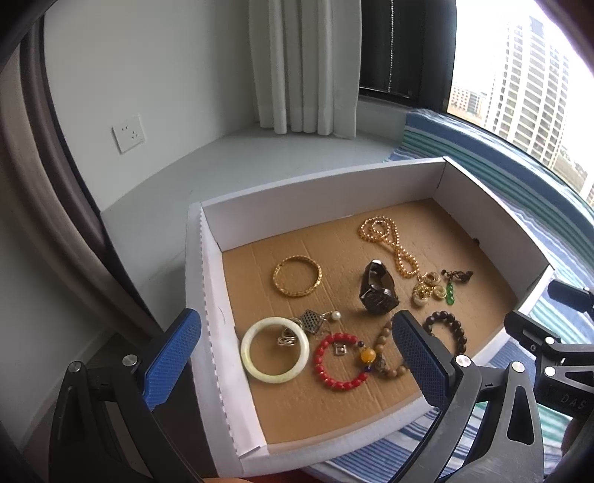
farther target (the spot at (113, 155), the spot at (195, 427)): The spot at (195, 427).
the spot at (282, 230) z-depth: 0.372 m.
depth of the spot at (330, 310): 0.285 m.
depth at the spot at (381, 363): 0.227 m.
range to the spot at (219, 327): 0.203 m.
